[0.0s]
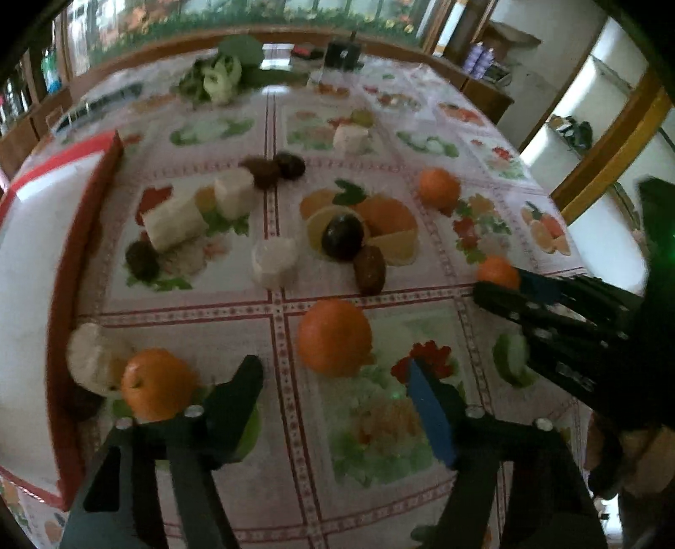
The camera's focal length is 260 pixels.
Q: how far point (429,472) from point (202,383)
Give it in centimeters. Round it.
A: Approx. 13 centimetres.
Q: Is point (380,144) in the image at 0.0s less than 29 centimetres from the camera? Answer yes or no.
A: Yes.
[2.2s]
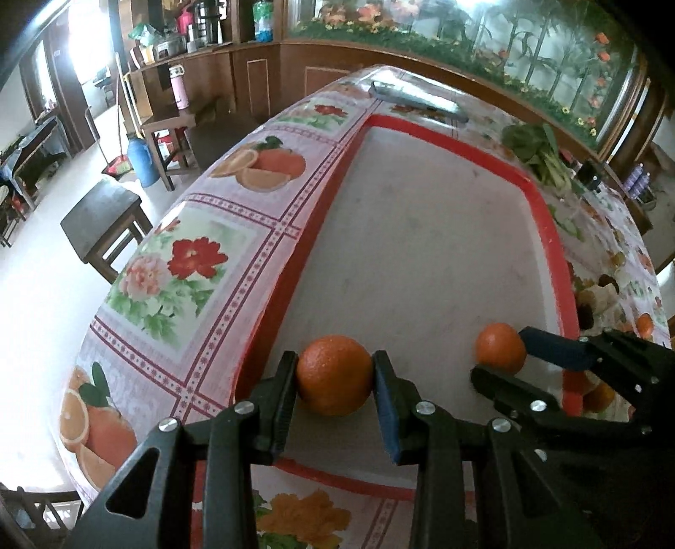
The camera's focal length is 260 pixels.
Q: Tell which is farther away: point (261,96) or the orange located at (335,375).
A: Point (261,96).
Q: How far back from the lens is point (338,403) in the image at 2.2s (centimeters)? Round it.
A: Approx. 10 centimetres.
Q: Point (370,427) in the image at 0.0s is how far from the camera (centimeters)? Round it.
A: Approx. 12 centimetres.
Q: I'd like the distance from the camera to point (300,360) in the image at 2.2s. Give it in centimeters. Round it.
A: Approx. 11 centimetres.
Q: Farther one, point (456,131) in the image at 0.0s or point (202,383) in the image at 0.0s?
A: Point (456,131) in the image at 0.0s.
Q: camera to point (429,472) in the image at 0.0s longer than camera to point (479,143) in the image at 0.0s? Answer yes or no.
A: No.
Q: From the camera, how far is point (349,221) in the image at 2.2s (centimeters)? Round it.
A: Approx. 18 centimetres.
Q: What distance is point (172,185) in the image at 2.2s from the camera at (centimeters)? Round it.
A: Approx. 118 centimetres.
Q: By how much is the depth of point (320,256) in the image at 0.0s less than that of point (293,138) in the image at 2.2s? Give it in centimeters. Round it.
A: 6 centimetres.
